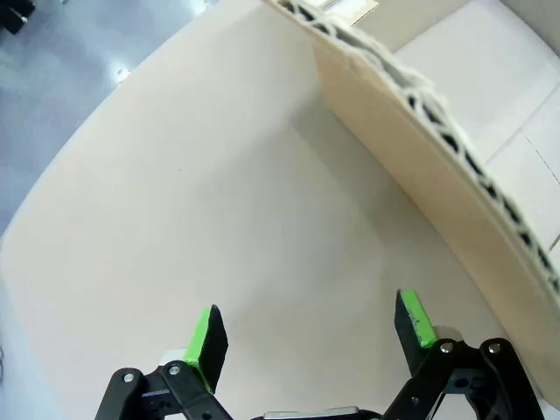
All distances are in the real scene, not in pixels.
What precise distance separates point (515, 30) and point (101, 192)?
47.7 centimetres

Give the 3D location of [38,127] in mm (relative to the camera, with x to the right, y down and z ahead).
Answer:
(-1611, -579, 1653)

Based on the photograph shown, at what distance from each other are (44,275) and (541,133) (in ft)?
1.848

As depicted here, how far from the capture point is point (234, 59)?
28.5cm

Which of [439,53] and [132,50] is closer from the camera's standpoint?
[439,53]

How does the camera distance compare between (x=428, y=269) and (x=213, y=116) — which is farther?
(x=213, y=116)

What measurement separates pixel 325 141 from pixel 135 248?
0.664 feet

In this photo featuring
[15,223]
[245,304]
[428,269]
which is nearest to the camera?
[428,269]

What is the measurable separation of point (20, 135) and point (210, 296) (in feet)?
7.876

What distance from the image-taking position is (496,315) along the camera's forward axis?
20.2 centimetres

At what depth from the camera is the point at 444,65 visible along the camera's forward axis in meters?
0.236

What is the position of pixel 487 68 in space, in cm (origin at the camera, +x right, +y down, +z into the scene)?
(19.5, -13.4, 22.6)

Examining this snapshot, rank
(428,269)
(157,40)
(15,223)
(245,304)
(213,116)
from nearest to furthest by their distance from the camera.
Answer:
1. (428,269)
2. (245,304)
3. (213,116)
4. (15,223)
5. (157,40)

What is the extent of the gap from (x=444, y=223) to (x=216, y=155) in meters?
0.196

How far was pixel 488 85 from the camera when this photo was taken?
0.224 meters

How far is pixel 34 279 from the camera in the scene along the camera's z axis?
32.1 centimetres

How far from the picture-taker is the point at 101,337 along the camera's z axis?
28.5cm

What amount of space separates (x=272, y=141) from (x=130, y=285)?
19.3 centimetres

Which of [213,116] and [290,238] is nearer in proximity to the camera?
[290,238]

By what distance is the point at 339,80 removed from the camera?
0.191 m

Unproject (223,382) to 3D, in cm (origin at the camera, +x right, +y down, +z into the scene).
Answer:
(-4.7, 14.9, 24.8)

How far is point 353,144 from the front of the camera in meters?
0.250

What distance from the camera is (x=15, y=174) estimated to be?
5.438 feet
